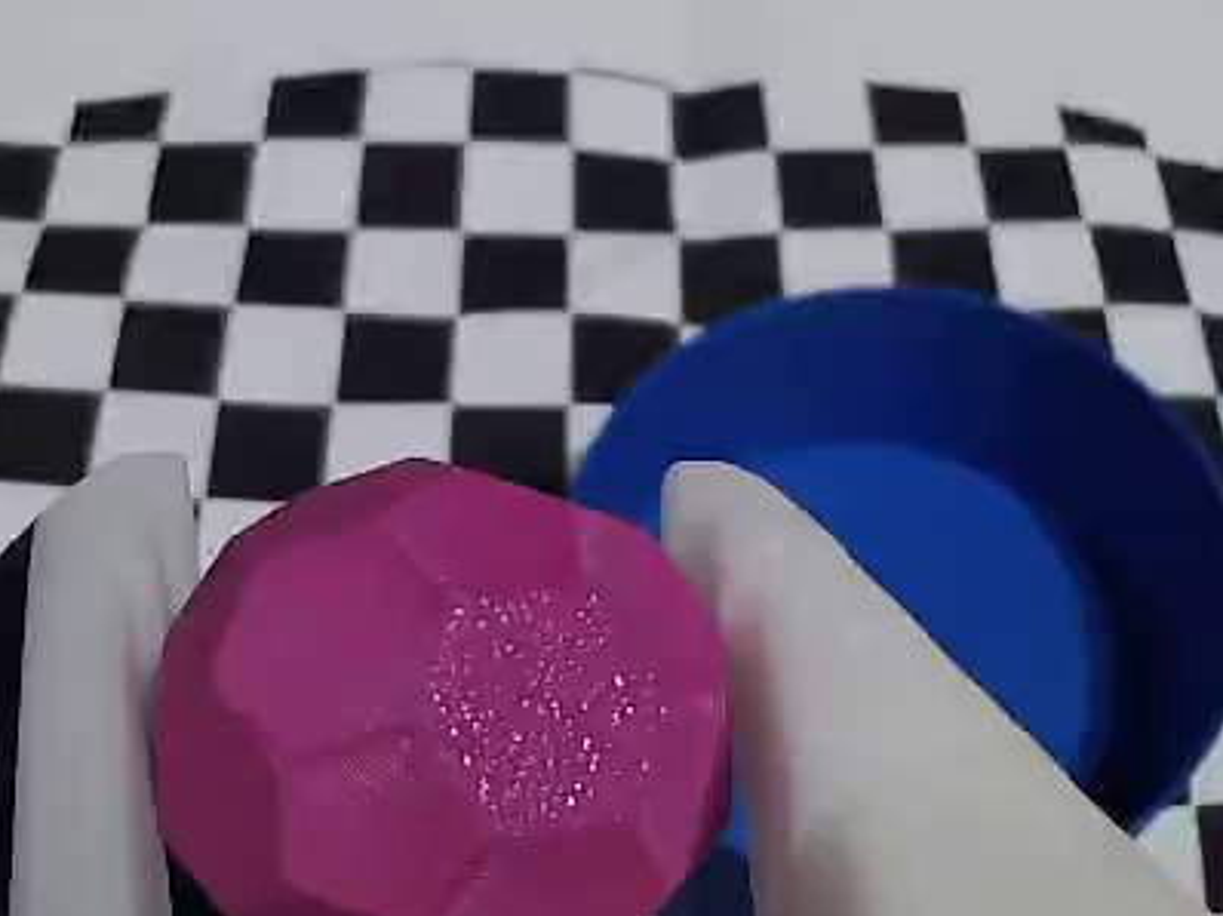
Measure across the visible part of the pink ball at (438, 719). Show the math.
Actual span ≈ 3.1 cm
Edges: (155, 719), (726, 719)
Span in pixels = 726 - 155 = 571 px
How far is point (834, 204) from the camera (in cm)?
31.6
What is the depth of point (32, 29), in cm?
34.7
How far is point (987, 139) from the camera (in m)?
0.327
